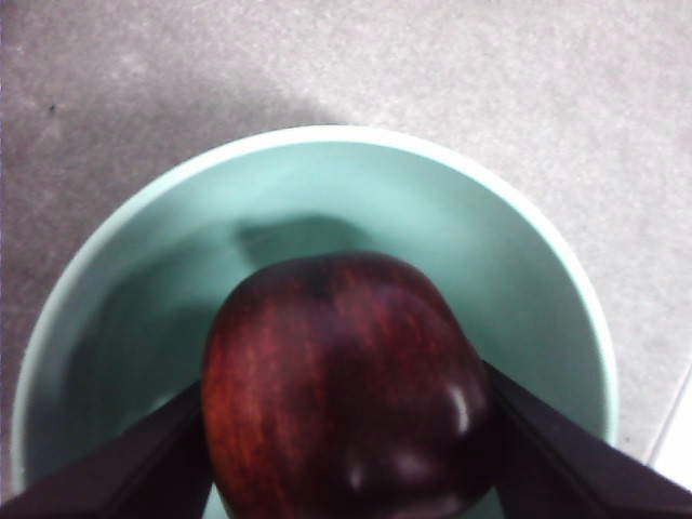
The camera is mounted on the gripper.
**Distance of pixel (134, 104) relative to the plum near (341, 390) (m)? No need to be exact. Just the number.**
0.11

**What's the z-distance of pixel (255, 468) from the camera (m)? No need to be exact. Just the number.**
0.08

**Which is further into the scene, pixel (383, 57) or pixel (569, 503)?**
pixel (383, 57)

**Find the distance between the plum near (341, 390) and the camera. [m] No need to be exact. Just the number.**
0.08

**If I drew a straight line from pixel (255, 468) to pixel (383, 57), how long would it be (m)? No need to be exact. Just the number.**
0.13

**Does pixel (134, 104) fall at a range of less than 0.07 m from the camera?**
no

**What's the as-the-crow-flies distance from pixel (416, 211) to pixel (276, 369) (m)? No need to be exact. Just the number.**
0.06

